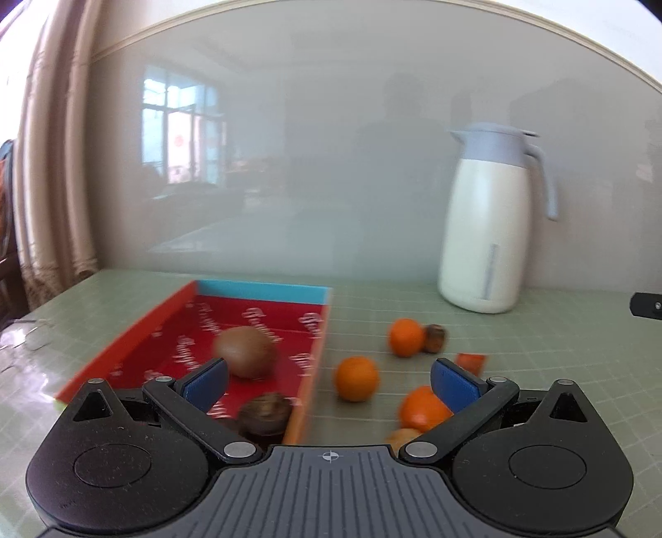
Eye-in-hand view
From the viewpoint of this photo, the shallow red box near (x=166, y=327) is 11 in away.
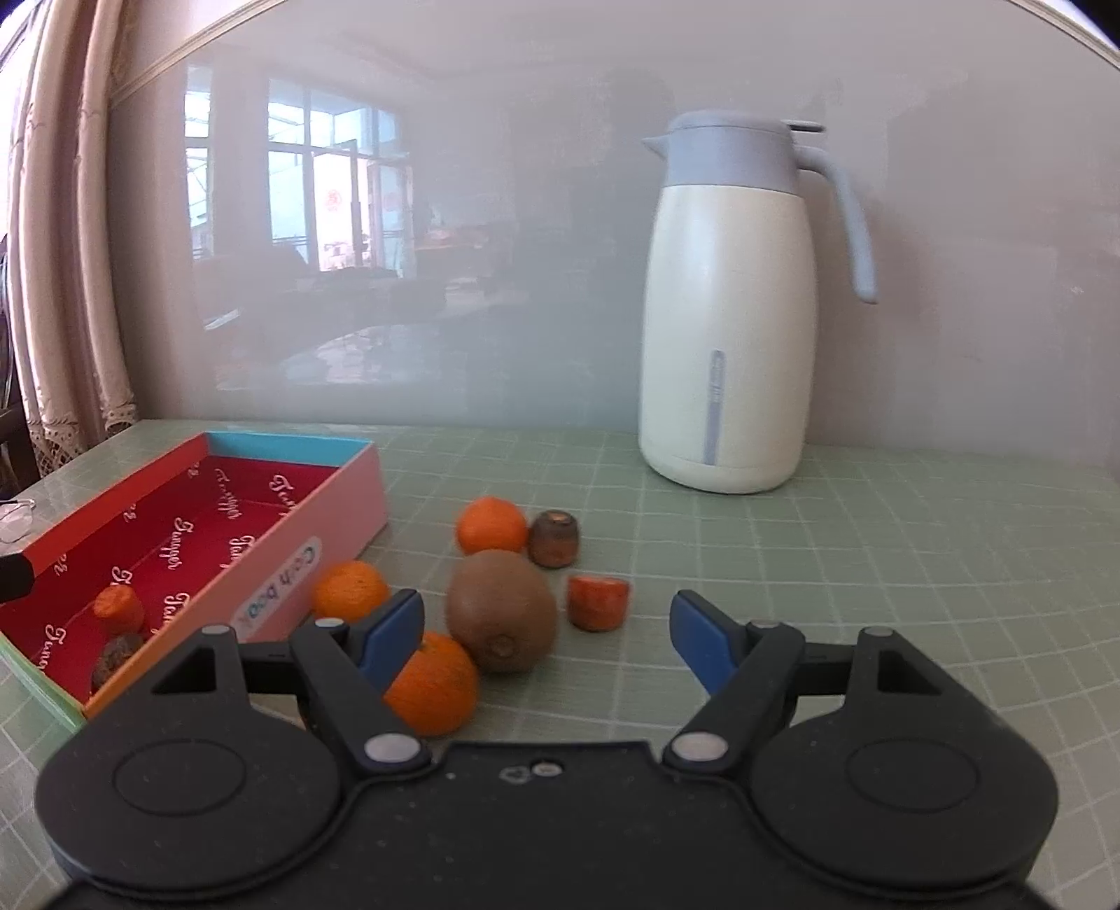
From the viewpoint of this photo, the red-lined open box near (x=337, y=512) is 11 in away.
